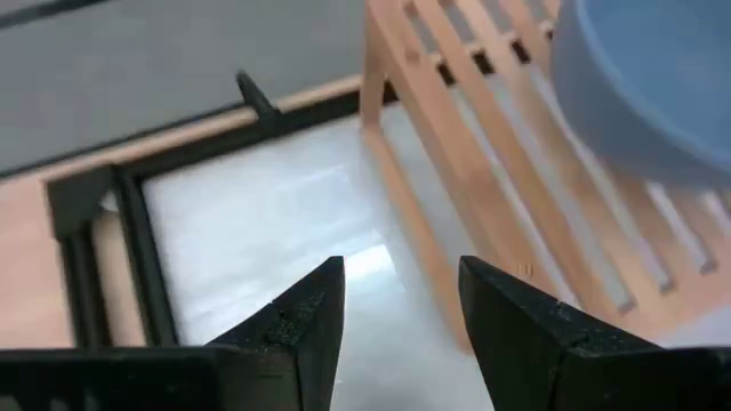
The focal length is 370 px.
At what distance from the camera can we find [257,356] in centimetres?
4.5

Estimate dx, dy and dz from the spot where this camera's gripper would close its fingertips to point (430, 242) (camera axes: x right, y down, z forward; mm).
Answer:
(49, 13, 245)

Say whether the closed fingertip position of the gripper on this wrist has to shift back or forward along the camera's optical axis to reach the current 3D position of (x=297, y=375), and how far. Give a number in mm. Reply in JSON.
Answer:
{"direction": "back", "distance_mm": 49}

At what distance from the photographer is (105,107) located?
1244 millimetres

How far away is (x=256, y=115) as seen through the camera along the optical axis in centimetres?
36.3

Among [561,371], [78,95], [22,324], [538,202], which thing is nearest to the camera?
[561,371]

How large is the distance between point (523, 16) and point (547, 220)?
0.138 metres

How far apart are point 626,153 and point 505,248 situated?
6.9 centimetres

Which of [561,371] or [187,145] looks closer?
[561,371]

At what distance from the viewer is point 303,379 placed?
0.063 m

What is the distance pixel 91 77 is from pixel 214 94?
43.0cm

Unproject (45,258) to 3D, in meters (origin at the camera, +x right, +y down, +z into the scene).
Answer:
(-0.297, 0.046, 0.336)

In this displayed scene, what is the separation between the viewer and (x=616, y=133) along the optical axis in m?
0.154

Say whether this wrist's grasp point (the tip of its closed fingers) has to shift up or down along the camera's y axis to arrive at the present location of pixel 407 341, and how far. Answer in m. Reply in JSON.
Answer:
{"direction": "down", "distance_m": 0.105}

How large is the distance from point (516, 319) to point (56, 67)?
1.721 metres

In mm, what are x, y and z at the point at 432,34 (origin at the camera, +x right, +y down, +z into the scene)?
(39, -107, 227)

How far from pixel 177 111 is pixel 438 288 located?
1.228 metres

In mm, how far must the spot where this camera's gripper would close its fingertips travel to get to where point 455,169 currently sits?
109

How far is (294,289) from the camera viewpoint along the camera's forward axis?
82 mm

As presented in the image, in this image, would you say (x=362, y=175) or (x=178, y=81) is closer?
(x=362, y=175)

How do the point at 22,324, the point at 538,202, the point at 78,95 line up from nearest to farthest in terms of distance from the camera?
the point at 538,202, the point at 22,324, the point at 78,95

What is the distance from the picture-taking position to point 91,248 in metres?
0.348

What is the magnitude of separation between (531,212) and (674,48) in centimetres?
10.6

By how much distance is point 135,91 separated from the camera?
4.166 feet

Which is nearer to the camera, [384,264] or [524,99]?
[524,99]

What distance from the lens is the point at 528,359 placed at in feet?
0.228

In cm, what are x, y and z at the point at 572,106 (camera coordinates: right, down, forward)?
(9.4, -4.7, 17.0)
